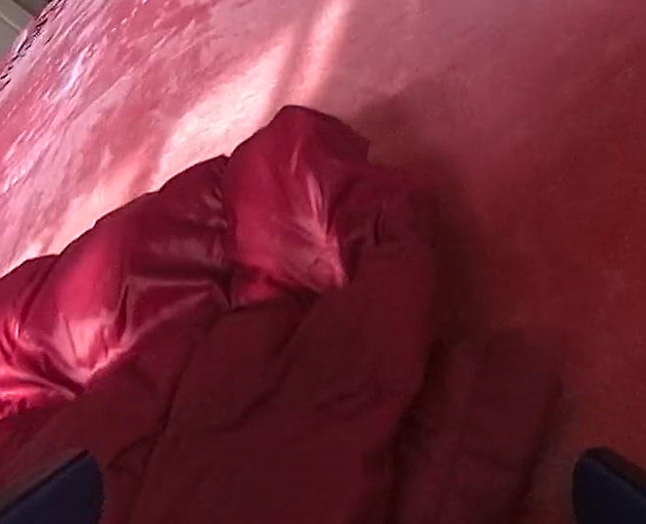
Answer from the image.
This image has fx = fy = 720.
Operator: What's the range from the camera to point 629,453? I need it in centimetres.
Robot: 13.6 centimetres
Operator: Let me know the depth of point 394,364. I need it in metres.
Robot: 0.148 metres
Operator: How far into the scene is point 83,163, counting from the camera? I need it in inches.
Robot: 20.1 inches
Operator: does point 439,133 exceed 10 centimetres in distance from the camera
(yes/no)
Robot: Yes
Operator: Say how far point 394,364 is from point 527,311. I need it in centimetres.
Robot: 4.8 centimetres
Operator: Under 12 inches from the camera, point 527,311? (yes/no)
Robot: Yes
